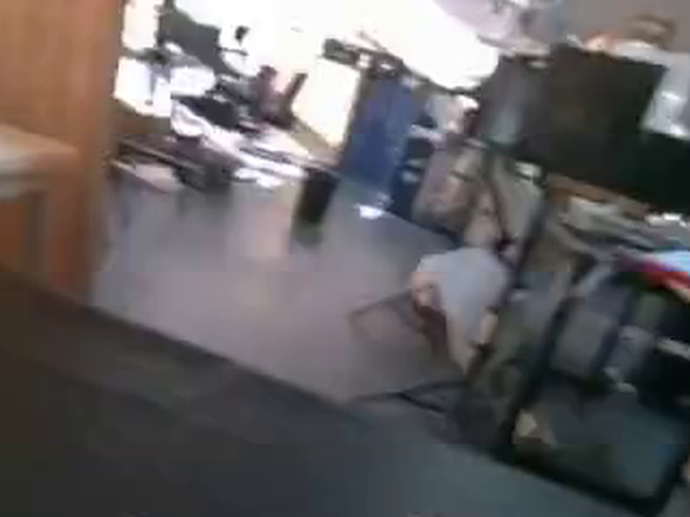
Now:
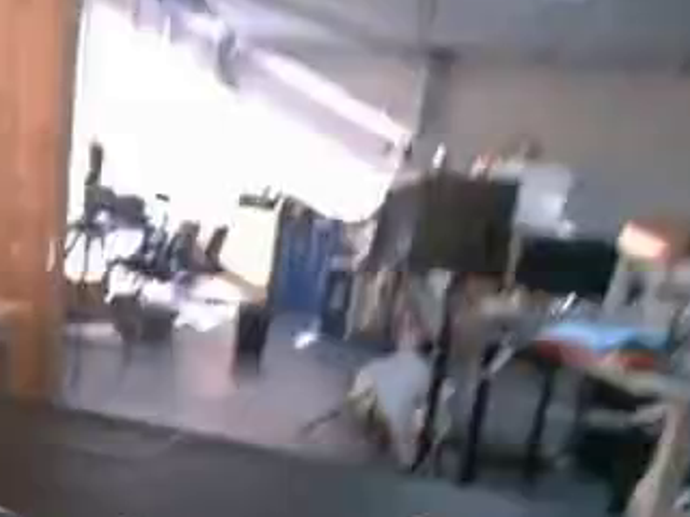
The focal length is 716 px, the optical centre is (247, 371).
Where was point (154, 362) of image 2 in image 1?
[209, 217]
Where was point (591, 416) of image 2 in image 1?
[670, 345]
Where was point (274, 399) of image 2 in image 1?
[329, 276]
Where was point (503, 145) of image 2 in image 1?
[629, 25]
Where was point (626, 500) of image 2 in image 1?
out of view
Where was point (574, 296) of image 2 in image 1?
[682, 212]
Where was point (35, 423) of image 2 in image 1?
[46, 331]
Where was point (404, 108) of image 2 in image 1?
out of view
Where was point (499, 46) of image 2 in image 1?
out of view
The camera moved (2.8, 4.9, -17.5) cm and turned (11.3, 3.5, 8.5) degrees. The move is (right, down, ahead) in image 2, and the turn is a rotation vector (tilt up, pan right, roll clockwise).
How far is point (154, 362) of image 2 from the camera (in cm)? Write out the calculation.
Match in image 1: (209, 217)
Lens distortion: small
With the camera's turn undone = (209, 217) rotated by (-11.3, -3.5, -8.5) degrees = (155, 370)
Parallax in y = 370 - 362 = 8 px, too small to triangulate
Estimated depth ~ 490.4 cm
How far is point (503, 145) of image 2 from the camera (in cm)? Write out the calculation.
Match in image 1: (629, 25)
Lens distortion: small
With the camera's turn undone = (629, 25) rotated by (-11.3, -3.5, -8.5) degrees = (509, 149)
Parallax in x = 509 - 503 = 6 px, too small to triangulate
Estimated depth ~ 645.4 cm
